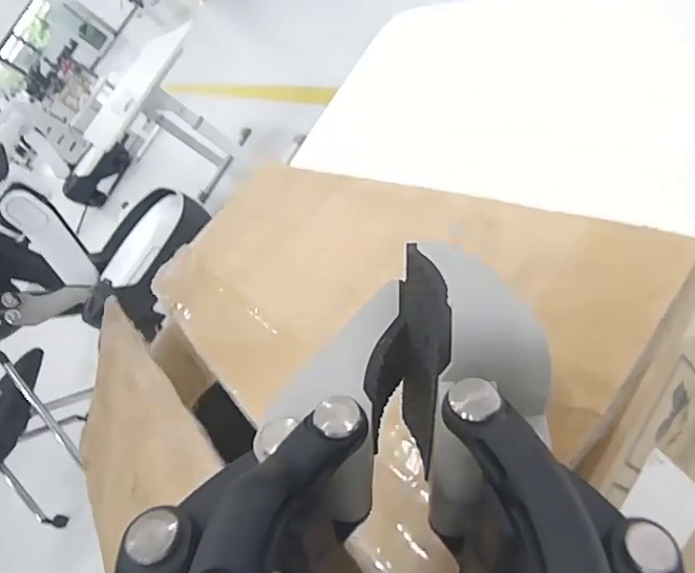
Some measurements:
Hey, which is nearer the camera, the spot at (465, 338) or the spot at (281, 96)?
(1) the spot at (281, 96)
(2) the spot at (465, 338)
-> (2)
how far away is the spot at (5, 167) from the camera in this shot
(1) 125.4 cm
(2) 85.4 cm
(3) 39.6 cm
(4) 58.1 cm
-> (3)
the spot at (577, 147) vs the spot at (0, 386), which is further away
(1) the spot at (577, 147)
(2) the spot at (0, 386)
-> (2)
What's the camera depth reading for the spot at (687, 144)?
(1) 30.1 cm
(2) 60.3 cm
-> (1)
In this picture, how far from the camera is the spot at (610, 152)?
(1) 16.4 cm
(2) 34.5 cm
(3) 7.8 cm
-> (2)
